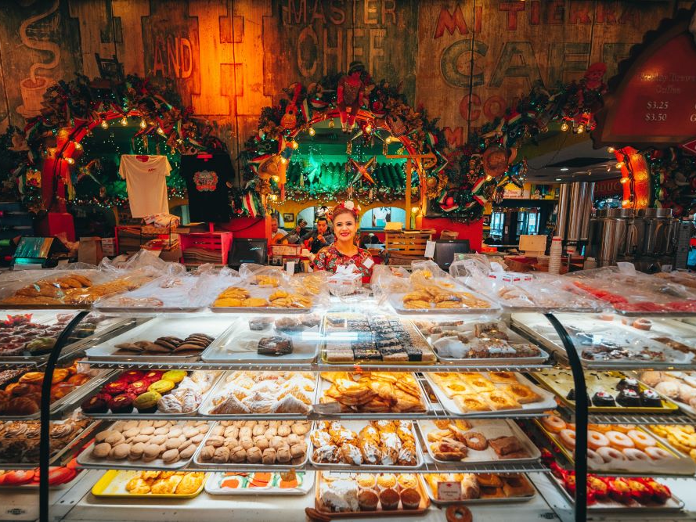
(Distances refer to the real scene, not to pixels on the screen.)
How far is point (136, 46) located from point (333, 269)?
5.66 m

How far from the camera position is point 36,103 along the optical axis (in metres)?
5.92

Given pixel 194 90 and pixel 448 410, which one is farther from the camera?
pixel 194 90

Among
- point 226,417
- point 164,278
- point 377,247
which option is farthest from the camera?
point 377,247

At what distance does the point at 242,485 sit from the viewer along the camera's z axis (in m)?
2.20

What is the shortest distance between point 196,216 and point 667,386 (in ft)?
21.6

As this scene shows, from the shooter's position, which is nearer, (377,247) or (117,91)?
(117,91)

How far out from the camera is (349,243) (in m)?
4.28

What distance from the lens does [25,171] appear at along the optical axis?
19.4ft

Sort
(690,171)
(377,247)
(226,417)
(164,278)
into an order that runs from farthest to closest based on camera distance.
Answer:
(377,247)
(690,171)
(164,278)
(226,417)

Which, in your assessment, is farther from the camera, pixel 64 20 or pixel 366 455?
pixel 64 20

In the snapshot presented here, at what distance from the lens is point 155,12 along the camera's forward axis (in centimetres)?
573

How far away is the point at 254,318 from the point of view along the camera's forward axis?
8.49ft

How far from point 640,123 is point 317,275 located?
6250mm

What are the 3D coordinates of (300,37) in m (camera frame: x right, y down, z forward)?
(-0.87, -4.03, 5.81)

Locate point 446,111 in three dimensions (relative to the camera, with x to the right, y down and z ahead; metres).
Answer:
(1.84, -2.80, 6.06)

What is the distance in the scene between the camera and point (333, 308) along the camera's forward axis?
2315 mm

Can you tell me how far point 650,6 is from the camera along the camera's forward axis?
578cm

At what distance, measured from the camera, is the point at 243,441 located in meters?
2.18

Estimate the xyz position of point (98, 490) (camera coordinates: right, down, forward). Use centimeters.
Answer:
(-164, 151, 209)

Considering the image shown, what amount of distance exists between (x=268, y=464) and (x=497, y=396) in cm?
157

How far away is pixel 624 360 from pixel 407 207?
5854 mm

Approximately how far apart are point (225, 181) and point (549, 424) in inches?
232
